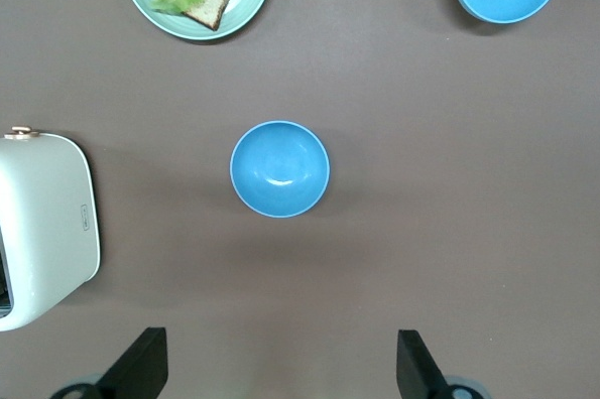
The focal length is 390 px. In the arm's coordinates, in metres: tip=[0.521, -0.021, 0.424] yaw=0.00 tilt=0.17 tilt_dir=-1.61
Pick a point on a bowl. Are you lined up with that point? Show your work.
Bowl: at (279, 165)
Where the gripper would land: (303, 160)
Offset right in the picture: about -0.035 m
Offset up in the picture: about -0.008 m
Picture right, in the arm's axes = (cos(yaw), sin(yaw)) = (cos(0.00), sin(0.00)) = (1.000, 0.000)
Picture up, in the arm's axes = (-sin(yaw), cos(yaw)) = (0.000, 1.000)
Move = offset right * picture right + offset up * picture up = -0.035 * (1.000, 0.000) + (-0.008) * (0.000, 1.000) = (-0.035, -0.008) m
Target = tip + move = (0.521, -0.021) + (-0.035, -0.008) = (0.486, -0.029) m
Length of the move = sqrt((-0.035)^2 + (-0.008)^2) = 0.036 m
Lined up (within 0.02 m)? 0.036 >= 0.02, so no
